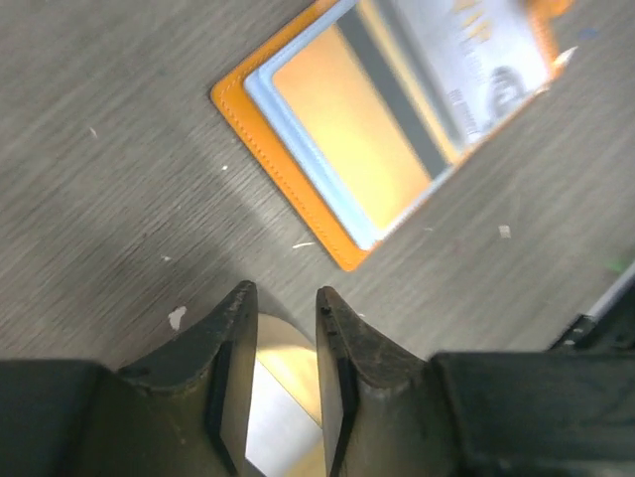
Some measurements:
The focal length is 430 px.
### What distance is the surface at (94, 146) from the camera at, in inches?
6.3 in.

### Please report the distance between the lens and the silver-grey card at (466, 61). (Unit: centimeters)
20.7 cm.

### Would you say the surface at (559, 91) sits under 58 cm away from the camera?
Yes.

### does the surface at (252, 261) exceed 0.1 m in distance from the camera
Yes.

